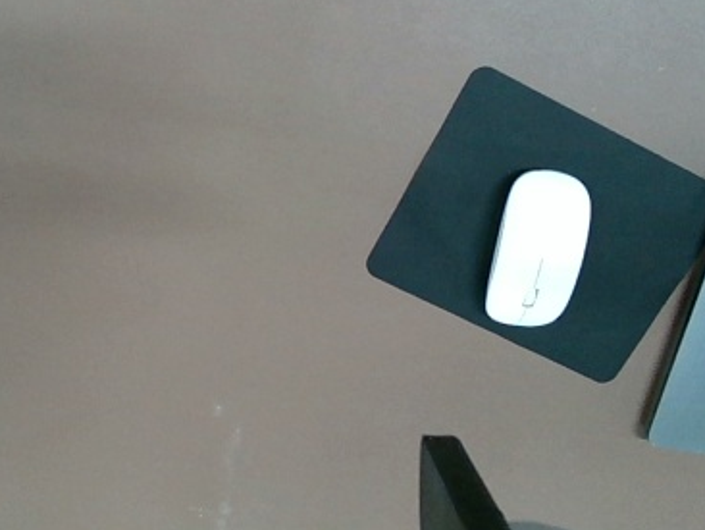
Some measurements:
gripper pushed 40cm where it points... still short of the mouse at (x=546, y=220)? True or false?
false
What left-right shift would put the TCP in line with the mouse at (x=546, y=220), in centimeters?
right: 20.5cm
